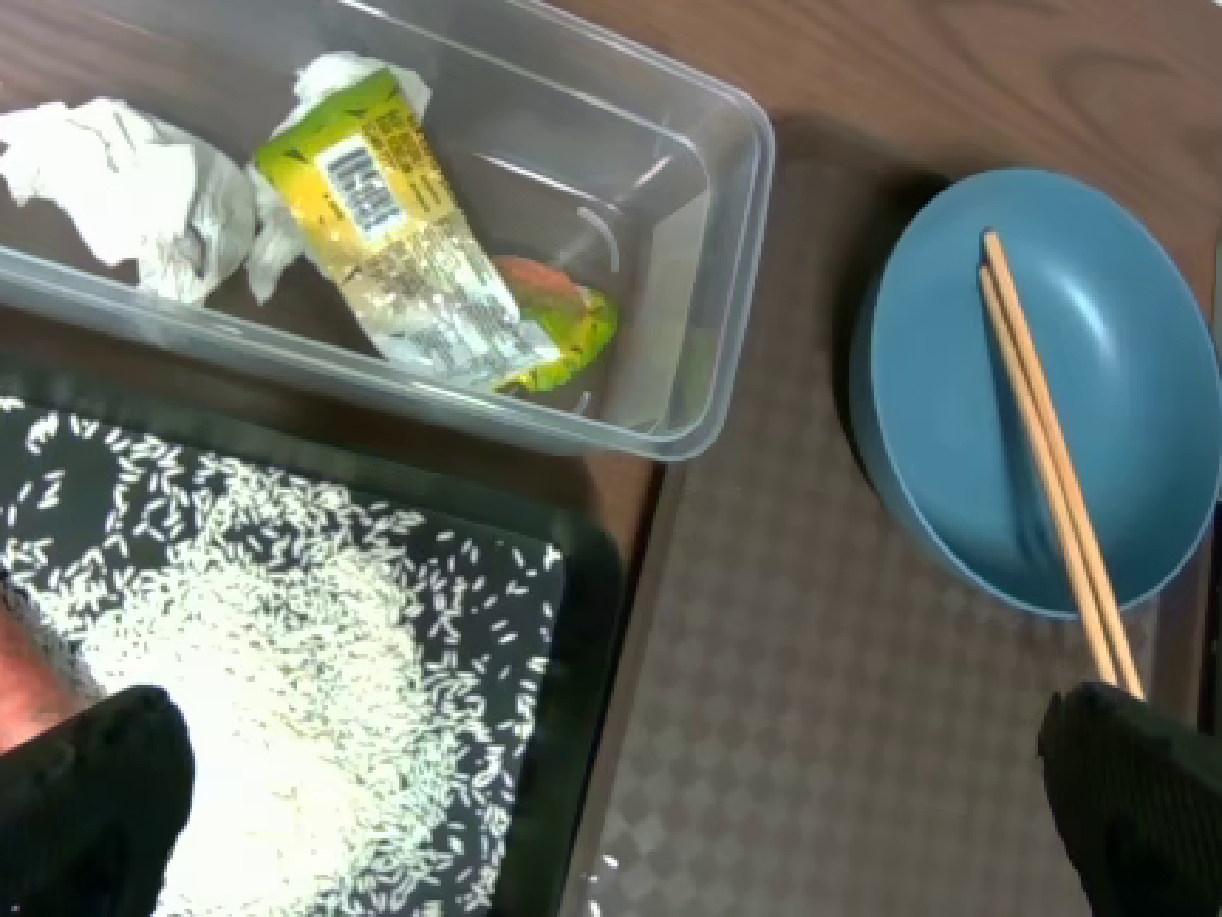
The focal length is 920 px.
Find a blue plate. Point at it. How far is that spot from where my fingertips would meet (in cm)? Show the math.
Where the fingertips would meet: pixel (602, 734), depth: about 9.5 cm
Blue plate: pixel (1104, 292), depth: about 45.8 cm
Forward = object depth - fingertip depth = 45.8 - 9.5 = 36.3 cm
Right of the fingertips: about 24.8 cm
Down from the fingertips: about -9.2 cm
Total distance = sqrt(forward^2 + right^2 + down^2) = sqrt(36.3^2 + 24.8^2 + (-9.2)^2) = 44.9 cm
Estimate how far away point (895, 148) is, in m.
0.461
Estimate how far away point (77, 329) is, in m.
0.322
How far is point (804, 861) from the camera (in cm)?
38.2
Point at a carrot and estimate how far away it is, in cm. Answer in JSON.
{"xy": [12, 694], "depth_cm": 27.8}
